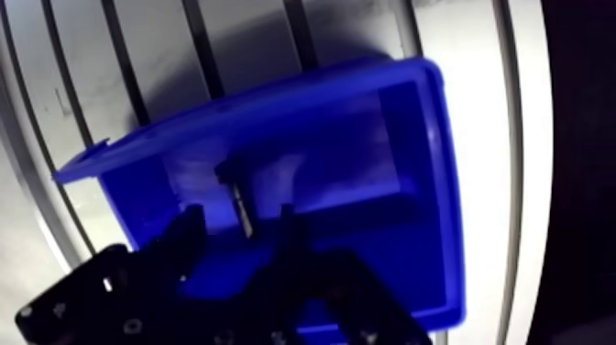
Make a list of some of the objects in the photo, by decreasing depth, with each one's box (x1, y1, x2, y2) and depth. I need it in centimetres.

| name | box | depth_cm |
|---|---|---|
| small black metal tool | [214, 155, 258, 239] | 18.0 |
| blue plastic bin | [54, 59, 465, 330] | 17.5 |

